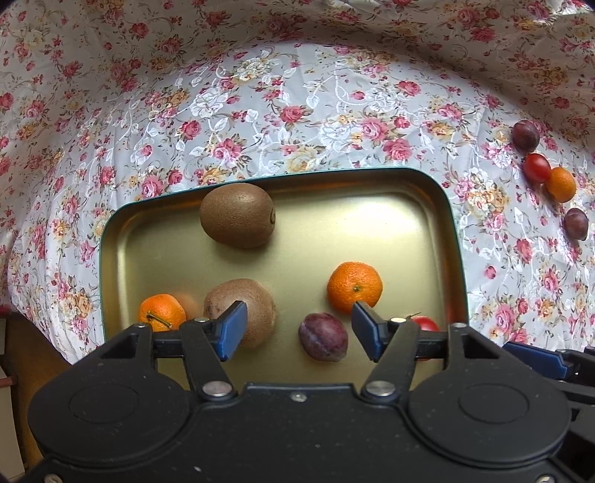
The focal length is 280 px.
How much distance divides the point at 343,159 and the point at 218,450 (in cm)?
24.4

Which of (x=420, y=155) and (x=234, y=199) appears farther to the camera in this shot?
(x=420, y=155)

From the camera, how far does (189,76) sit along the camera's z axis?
0.29 metres

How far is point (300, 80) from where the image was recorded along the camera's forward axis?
0.27 m

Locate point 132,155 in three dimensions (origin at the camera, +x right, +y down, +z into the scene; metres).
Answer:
(-0.192, -0.099, 0.265)

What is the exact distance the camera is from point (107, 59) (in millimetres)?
261

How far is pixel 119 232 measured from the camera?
0.766 ft

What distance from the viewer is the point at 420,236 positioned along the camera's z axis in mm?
230

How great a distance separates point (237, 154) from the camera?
256 millimetres

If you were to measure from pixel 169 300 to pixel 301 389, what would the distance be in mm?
188

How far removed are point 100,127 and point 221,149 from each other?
208 mm

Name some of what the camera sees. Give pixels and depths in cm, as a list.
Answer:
- gold tray (391,223): 23.4 cm

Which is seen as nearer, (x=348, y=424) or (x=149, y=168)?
(x=348, y=424)

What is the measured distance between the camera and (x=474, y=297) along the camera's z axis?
0.22m

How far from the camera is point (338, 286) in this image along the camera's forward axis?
200mm

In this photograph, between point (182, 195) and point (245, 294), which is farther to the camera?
point (182, 195)

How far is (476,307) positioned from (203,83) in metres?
0.38

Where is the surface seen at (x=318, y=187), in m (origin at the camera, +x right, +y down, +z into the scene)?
(0.016, -0.047, 0.235)
